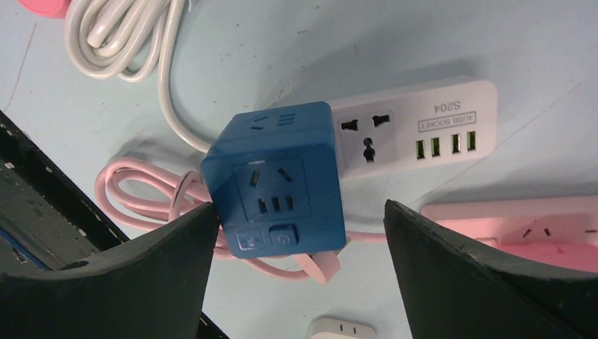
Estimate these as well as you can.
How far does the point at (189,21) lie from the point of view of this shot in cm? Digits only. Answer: 19.9
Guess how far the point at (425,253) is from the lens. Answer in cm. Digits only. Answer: 9.9
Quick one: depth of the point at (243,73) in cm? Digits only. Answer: 20.9
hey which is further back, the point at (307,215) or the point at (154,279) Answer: point at (307,215)
